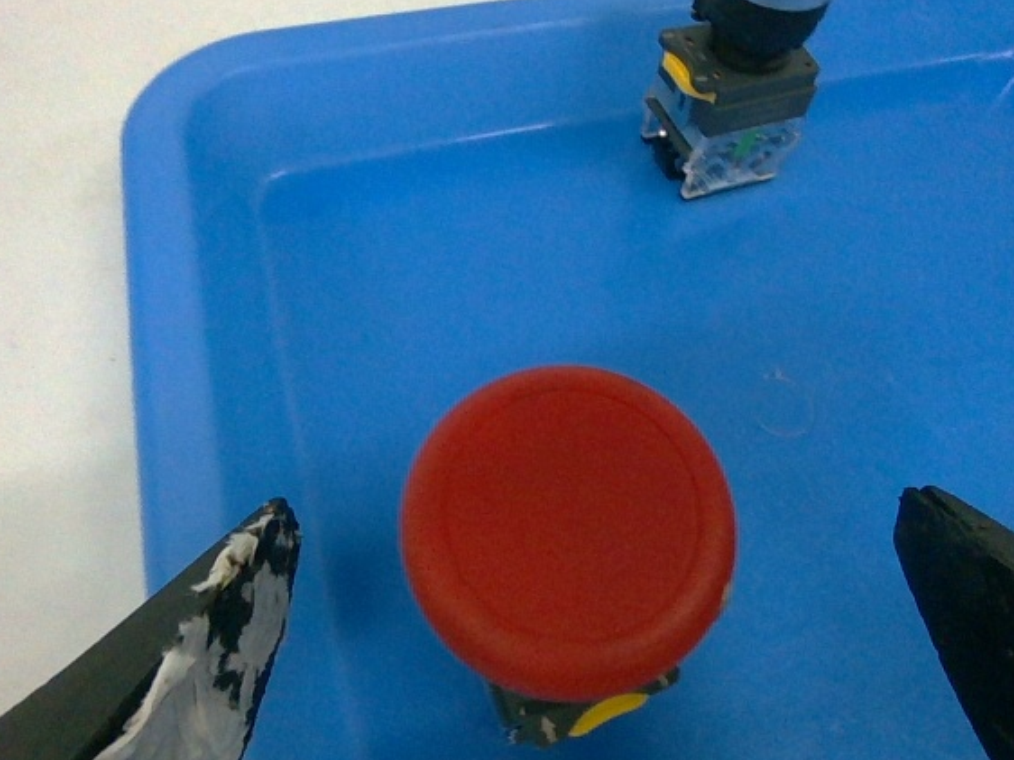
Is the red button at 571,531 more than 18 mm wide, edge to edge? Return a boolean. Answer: true
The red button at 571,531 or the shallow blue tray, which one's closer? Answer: red button
